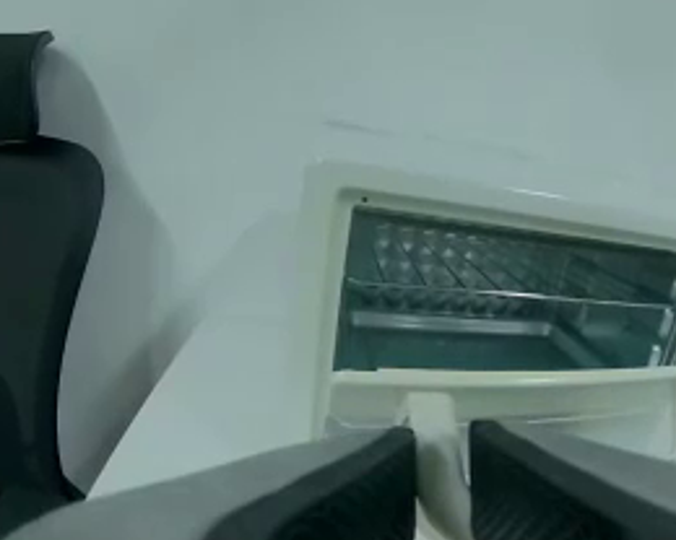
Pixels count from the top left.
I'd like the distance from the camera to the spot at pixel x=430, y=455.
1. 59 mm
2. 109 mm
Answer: 2. 109 mm
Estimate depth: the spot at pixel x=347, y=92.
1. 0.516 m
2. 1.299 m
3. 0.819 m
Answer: 1. 0.516 m
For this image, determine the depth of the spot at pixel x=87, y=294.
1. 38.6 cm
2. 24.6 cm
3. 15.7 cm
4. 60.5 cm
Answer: 4. 60.5 cm
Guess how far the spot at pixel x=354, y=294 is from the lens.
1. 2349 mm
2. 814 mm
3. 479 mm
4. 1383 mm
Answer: 3. 479 mm
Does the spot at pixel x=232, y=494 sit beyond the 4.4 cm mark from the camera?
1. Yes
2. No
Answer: 1. Yes
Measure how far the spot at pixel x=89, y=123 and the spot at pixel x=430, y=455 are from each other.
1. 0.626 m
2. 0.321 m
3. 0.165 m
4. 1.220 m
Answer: 1. 0.626 m
